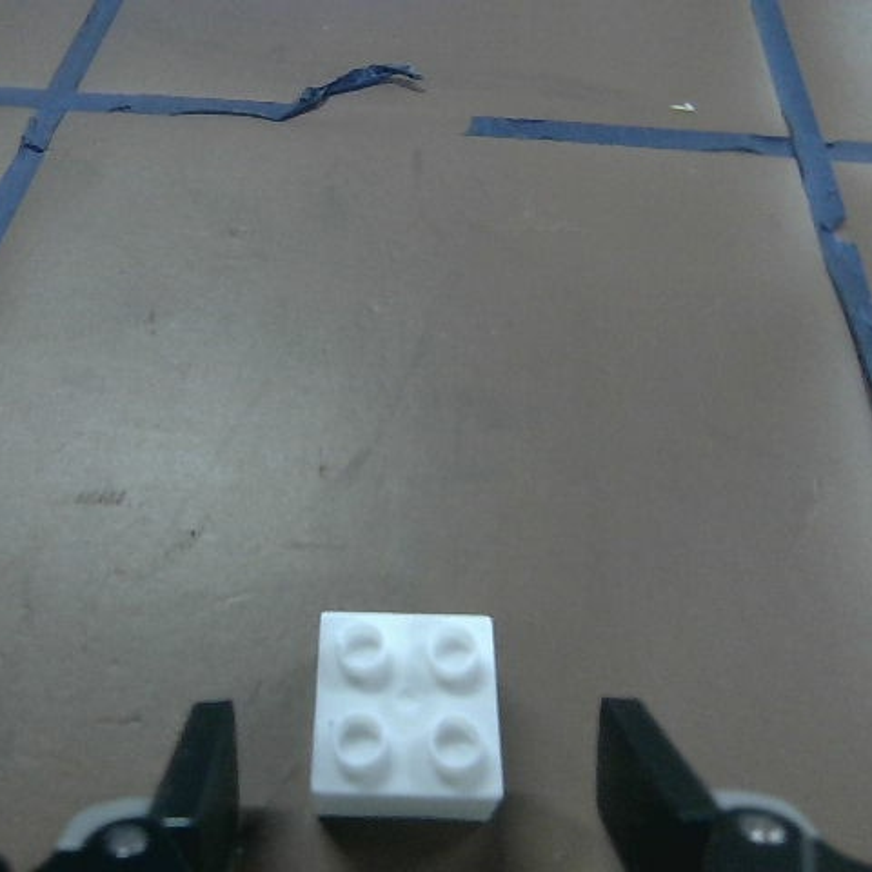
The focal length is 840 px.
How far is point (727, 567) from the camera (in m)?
0.181
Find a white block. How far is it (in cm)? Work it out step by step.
Location: (407, 745)
Opposite edges: (405, 816), (412, 614)
Span in the image = sqrt((412 - 405)**2 + (816 - 614)**2) = 202 px
Physical span ~ 3.3 cm
Distance from the camera = focal length * physical span / span in the image = 840 * 3.3 / 202 = 13.7 cm
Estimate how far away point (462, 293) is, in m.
0.227
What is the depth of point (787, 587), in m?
0.178
